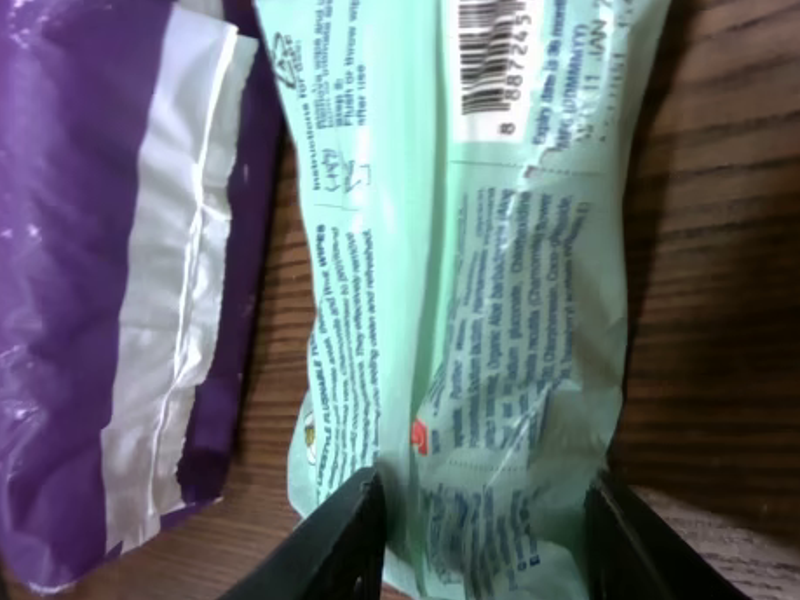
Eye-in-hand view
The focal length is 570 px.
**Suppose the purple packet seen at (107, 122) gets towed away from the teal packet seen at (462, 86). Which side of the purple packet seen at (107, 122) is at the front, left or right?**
Left

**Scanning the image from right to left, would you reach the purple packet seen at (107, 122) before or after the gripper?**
After

